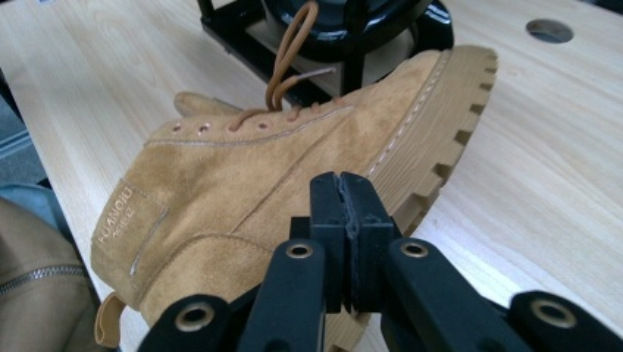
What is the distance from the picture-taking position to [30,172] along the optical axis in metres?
1.13

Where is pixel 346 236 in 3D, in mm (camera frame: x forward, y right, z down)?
(80, 9, 15)

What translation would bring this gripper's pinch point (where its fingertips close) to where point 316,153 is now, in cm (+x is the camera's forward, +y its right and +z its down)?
(4.9, -0.6, -1.8)

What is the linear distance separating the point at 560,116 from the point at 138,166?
0.35 meters

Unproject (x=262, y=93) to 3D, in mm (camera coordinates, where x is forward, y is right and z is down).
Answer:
(330, -50, -85)

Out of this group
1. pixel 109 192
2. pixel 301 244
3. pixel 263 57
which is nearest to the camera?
pixel 301 244

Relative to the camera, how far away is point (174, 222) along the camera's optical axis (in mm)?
154

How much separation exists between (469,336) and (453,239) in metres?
0.20

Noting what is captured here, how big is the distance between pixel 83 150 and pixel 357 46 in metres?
0.27

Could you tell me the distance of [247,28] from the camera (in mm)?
392

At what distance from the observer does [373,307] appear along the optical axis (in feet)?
0.25

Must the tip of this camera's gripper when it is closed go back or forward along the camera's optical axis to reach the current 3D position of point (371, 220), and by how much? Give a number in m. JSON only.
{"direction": "back", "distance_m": 0.036}

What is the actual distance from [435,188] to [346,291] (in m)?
0.08

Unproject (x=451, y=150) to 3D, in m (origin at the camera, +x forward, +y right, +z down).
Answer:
(0.145, 0.064, -0.012)

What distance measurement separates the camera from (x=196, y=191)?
0.16 meters

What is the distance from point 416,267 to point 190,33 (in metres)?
0.42

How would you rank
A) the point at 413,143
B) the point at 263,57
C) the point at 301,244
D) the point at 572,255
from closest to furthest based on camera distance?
the point at 301,244
the point at 413,143
the point at 572,255
the point at 263,57

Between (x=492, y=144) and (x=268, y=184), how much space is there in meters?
0.22

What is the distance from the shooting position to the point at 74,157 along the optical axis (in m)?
0.29

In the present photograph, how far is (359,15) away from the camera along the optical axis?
19.1cm

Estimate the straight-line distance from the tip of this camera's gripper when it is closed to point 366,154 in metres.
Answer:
0.05

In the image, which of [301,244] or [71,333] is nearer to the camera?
[301,244]

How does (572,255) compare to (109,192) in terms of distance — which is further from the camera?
(109,192)

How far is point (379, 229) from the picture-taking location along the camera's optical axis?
7.5cm

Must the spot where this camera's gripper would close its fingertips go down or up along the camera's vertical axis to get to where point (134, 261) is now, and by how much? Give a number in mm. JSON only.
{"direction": "down", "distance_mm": 35}

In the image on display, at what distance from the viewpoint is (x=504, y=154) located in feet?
0.89

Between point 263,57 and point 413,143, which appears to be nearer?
point 413,143
